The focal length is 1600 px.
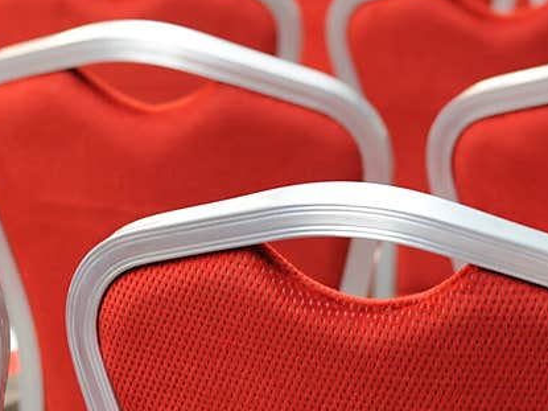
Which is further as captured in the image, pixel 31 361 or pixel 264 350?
pixel 31 361

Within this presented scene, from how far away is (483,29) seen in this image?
2283 mm

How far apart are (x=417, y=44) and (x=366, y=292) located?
0.73 metres

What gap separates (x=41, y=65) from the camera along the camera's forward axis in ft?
5.31

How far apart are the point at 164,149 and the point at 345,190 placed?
0.60 m

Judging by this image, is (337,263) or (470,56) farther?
(470,56)

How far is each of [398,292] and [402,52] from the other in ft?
1.17

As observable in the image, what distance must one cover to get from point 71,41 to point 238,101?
0.59 ft

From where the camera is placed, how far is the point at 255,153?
5.43 ft

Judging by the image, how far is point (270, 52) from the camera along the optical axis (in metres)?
2.41

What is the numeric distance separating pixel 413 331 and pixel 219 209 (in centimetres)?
16

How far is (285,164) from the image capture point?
166cm

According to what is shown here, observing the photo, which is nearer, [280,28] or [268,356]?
[268,356]

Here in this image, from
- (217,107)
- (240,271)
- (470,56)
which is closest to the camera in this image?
(240,271)

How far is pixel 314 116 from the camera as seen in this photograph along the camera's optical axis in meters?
1.66

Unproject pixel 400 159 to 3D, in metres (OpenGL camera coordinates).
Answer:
(0.19, 0.07, -2.45)

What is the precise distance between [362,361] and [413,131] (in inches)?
51.3

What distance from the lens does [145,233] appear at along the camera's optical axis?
1104 mm

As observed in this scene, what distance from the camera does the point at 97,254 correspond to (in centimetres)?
112

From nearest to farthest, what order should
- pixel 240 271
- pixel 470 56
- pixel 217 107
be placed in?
pixel 240 271 → pixel 217 107 → pixel 470 56

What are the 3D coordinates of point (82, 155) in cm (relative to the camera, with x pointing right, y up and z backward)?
(-20, 5, -165)

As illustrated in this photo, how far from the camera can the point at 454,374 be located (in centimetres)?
112

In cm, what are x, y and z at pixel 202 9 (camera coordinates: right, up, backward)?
(-10, 28, -234)
